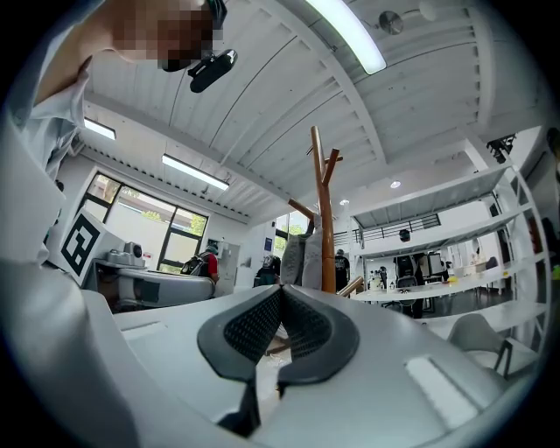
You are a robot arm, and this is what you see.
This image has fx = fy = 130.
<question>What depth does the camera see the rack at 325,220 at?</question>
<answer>1.0 feet.</answer>
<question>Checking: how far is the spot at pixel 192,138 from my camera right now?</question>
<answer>5.4 feet.</answer>
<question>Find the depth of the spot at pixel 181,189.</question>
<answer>10.0 feet.</answer>
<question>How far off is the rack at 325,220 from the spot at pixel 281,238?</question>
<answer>14.6 feet.</answer>
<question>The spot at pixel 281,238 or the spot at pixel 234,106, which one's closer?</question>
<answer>The spot at pixel 234,106.</answer>
